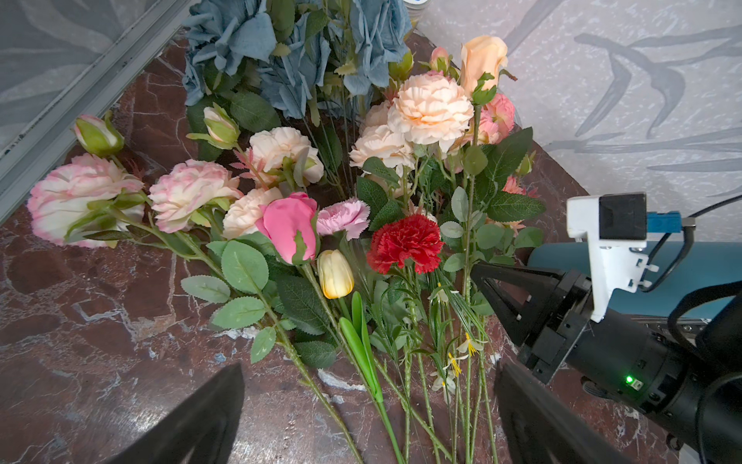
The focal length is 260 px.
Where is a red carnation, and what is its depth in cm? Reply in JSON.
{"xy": [406, 245], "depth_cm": 23.2}
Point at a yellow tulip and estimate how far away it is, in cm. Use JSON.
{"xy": [335, 272], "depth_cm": 23.7}
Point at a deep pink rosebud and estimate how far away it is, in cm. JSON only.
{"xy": [288, 229], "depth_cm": 22.1}
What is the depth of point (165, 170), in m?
0.259
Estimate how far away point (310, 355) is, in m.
0.264
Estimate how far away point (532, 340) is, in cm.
22.2
